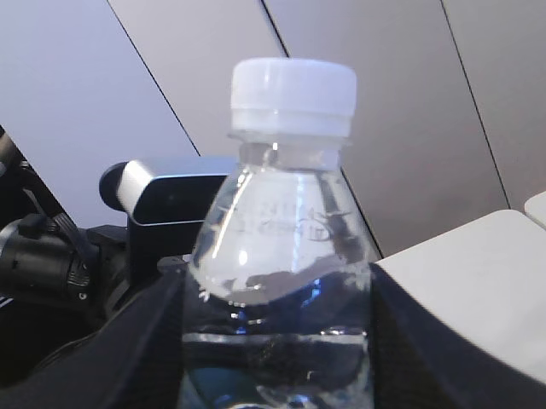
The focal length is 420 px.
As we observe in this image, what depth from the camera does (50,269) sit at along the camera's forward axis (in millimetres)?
312

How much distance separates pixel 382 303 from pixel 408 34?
1186mm

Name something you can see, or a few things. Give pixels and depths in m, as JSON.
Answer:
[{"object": "bottle", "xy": [286, 214], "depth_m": 0.098}]

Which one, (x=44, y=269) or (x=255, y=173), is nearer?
(x=255, y=173)

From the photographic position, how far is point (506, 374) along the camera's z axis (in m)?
0.067

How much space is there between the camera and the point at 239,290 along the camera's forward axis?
3.71 inches

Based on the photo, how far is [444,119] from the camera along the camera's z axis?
1232mm

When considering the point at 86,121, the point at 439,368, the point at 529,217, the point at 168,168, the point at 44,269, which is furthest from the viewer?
the point at 86,121

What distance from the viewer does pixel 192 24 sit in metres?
1.139

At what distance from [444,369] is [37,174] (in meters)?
1.396

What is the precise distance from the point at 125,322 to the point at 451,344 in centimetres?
6.3

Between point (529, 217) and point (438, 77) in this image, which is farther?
point (438, 77)

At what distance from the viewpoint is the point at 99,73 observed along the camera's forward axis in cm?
119.8

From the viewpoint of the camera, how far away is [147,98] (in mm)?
1241

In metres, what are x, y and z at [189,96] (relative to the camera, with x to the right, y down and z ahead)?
(-0.252, -0.272, 1.241)

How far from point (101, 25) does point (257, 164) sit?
1.226m

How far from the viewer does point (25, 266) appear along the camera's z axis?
1.029 ft

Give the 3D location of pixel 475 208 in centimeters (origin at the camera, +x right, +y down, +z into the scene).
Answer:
(63.8, 6.3, 134.2)
